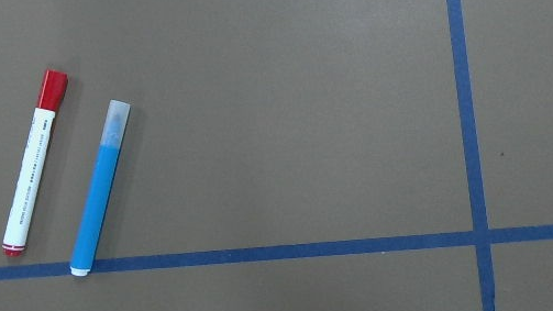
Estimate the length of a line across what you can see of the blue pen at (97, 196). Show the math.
Real size ≈ 13.2 cm
Endpoints: (78, 275), (121, 102)
Apparent size = √((121 − 78)² + (275 − 102)²) = 178 px
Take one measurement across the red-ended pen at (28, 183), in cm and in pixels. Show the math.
Real size ≈ 14.3 cm
Endpoints: (10, 255), (57, 71)
Apparent size = √((57 − 10)² + (255 − 71)²) = 190 px
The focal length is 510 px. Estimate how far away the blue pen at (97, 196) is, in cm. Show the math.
Depth = focal length × real size / apparent size = 510 × 13.2 / 178 = 37.8 cm
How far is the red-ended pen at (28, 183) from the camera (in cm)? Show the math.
Depth = focal length × real size / apparent size = 510 × 14.3 / 190 = 38.4 cm
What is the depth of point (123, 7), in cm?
40.1
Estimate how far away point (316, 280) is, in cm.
36.9
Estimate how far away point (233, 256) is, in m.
0.376
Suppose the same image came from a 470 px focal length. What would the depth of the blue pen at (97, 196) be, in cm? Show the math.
Depth = focal length × real size / apparent size = 470 × 13.2 / 178 = 34.9 cm
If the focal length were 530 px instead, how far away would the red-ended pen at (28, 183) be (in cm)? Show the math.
Depth = focal length × real size / apparent size = 530 × 14.3 / 190 = 39.9 cm
